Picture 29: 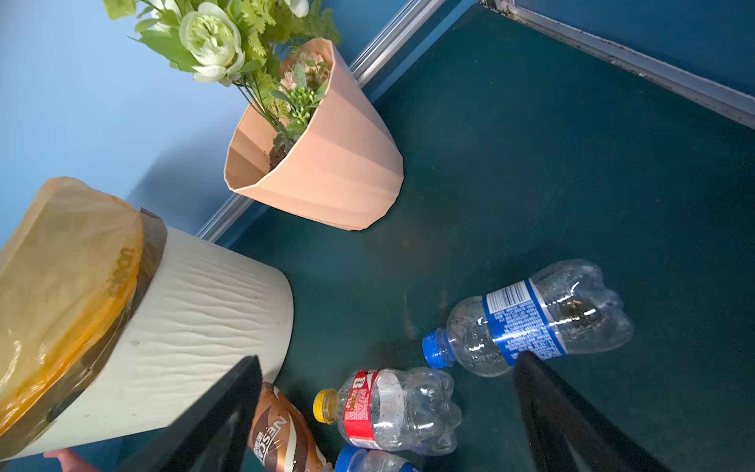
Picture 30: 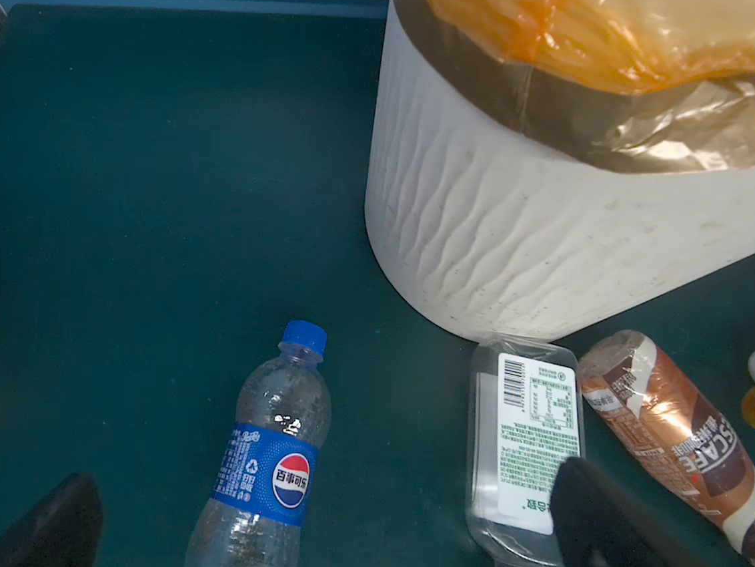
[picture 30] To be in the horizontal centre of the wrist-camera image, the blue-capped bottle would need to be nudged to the right.
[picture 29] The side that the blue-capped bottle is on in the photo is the right.
